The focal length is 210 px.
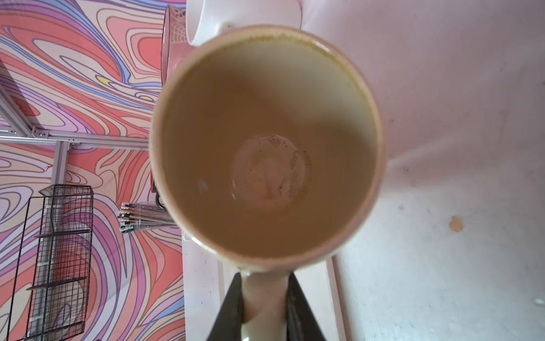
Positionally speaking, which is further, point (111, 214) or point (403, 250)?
point (111, 214)

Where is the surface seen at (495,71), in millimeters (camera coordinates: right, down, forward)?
(103, -43, 101)

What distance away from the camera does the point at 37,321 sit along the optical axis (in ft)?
1.73

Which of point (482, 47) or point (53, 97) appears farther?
point (53, 97)

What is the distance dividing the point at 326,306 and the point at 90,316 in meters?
0.80

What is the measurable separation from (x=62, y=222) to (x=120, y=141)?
0.31 m

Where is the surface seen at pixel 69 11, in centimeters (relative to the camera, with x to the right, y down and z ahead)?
(-38.6, -28.3, 36.1)

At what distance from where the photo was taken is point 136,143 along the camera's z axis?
2.586ft

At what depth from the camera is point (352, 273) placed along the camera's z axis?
0.524 feet

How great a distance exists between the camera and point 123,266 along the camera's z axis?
2.232 feet

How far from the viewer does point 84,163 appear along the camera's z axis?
2.287 feet

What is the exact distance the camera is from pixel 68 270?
588mm

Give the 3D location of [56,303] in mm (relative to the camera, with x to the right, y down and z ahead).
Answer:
(-617, 355, 558)

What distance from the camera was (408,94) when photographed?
0.13 metres

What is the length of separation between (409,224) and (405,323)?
0.06 m

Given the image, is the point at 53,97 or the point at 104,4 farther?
the point at 53,97

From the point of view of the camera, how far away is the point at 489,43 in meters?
0.10

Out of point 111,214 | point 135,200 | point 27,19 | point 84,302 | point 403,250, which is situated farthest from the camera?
point 135,200

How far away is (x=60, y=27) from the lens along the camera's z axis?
38.3 cm

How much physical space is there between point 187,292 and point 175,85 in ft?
2.41

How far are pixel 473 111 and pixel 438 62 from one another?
0.03 metres

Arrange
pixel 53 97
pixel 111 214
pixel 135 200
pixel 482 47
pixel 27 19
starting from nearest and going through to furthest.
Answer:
pixel 482 47, pixel 27 19, pixel 53 97, pixel 111 214, pixel 135 200

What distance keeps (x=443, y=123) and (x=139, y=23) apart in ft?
1.74
